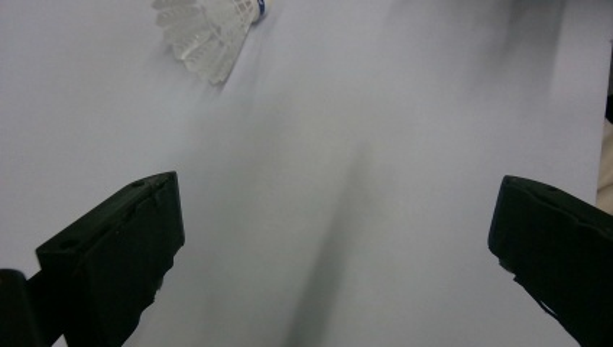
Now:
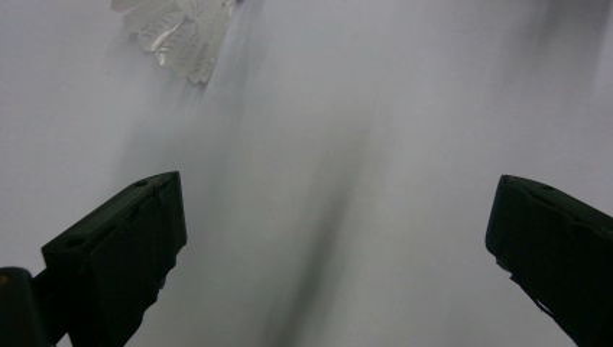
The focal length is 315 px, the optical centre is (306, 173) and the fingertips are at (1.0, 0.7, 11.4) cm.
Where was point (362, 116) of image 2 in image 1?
[353, 115]
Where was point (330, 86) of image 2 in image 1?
[326, 89]
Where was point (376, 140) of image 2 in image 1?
[366, 136]
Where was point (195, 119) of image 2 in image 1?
[212, 113]
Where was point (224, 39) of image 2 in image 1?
[241, 52]
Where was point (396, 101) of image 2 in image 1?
[383, 103]
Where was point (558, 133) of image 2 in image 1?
[523, 132]
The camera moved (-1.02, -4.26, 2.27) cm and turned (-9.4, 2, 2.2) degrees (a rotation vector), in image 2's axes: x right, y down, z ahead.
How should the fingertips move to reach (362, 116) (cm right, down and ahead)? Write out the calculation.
Match in image 1: (353, 115)
Lens distortion: small
Without the rotation = (353, 115) rotated by (9.4, -2, -2.2) degrees = (340, 58)
Shift in y = 58 − 116 = -58 px
Pixels from centre = 58 − 173 = -115 px
Depth = (focal length × move down − pixels from centre × move ahead) / shift = (315 × (-4.26) − (-115) × 2.27) / (-58) = (-1341.9 − (-261.05)) / (-58) = -1080.85 / (-58) = 18.6 cm
Right of the camera = (x − centre x) × depth / focal length = (362 − 306) × 18.6 / 315 = 3.3 cm
Down from the camera = (y − centre y) × depth / focal length = (116 − 173) × 18.6 / 315 = -3.4 cm
From the fingertips = (right, down, depth) − fingertips = (3.3, -3.4, 18.6) − (1.0, 0.7, 11.4) = (2.3, -4.1, 7.2) cm
If I closed now, would that point be between the fingertips? no
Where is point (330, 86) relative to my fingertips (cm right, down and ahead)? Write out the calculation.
Match in image 1: (326, 89)
Lens distortion: small
Without the rotation = (326, 89) rotated by (9.4, -2, -2.2) degrees = (311, 30)
Shift in y = 30 − 86 = -56 px
Pixels from centre = 30 − 173 = -143 px
Depth = (focal length × move down − pixels from centre × move ahead) / shift = (315 × (-4.26) − (-143) × 2.27) / (-56) = (-1341.9 − (-324.61)) / (-56) = -1017.29 / (-56) = 18.2 cm
Right of the camera = (x − centre x) × depth / focal length = (330 − 306) × 18.2 / 315 = 1.4 cm
Down from the camera = (y − centre y) × depth / focal length = (86 − 173) × 18.2 / 315 = -5.0 cm
From the fingertips = (right, down, depth) − fingertips = (1.4, -5.0, 18.2) − (1.0, 0.7, 11.4) = (0.4, -5.7, 6.8) cm
If I closed now, would that point be between the fingertips? no
